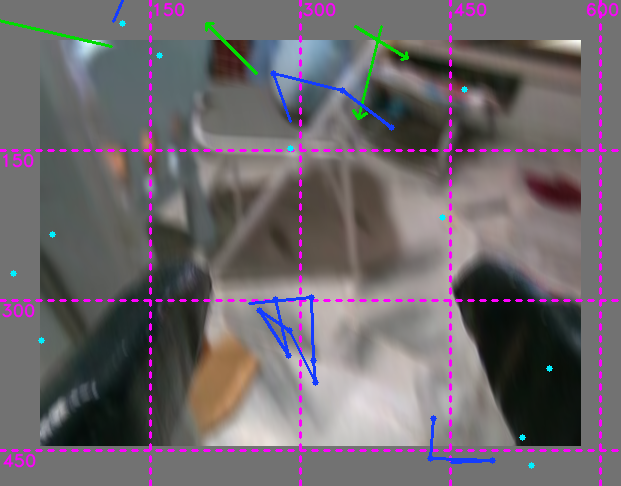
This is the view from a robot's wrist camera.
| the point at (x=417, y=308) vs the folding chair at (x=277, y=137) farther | point at (x=417, y=308) |
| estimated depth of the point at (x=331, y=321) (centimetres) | 103.9 |
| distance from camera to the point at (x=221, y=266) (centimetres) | 105.8 |
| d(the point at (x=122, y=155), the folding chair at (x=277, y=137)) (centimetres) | 32.8 |
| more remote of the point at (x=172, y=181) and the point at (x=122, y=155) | point at (x=172, y=181) |
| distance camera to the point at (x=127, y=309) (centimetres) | 6.9 |
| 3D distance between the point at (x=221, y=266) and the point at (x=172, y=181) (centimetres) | 25.3 |
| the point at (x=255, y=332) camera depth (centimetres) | 99.4 |
